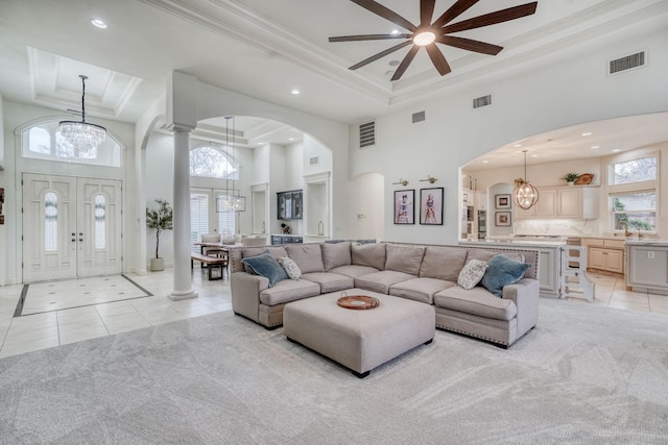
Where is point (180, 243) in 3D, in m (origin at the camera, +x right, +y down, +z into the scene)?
(-2.55, 0.35, 5.15)

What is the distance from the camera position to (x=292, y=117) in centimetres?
661

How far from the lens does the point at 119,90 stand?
19.9ft

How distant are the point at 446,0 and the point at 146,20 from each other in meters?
3.47

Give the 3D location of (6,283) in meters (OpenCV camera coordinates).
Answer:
(-6.58, 1.24, 6.25)

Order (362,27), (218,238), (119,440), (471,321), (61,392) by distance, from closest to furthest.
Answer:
(119,440)
(61,392)
(471,321)
(362,27)
(218,238)

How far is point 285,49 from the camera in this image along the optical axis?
4.43m

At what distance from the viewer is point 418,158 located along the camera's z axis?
6.41 m

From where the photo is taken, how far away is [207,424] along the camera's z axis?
6.64 ft

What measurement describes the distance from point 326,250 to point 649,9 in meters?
5.12

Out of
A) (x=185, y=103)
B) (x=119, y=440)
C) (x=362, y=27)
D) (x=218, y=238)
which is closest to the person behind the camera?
(x=119, y=440)

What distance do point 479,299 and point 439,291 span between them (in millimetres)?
504

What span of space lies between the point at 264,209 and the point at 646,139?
31.9 ft

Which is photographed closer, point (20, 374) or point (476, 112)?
point (20, 374)

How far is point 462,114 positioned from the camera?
5719 mm

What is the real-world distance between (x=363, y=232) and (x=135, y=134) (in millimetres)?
6244

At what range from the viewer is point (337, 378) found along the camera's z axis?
2.62 m

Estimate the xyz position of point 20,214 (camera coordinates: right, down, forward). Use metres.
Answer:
(-6.48, -0.17, 6.42)

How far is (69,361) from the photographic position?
2947mm

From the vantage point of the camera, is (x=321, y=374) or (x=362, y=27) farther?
(x=362, y=27)

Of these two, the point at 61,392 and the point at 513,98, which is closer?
the point at 61,392

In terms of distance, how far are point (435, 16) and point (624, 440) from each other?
14.7 feet

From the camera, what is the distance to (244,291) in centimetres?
409
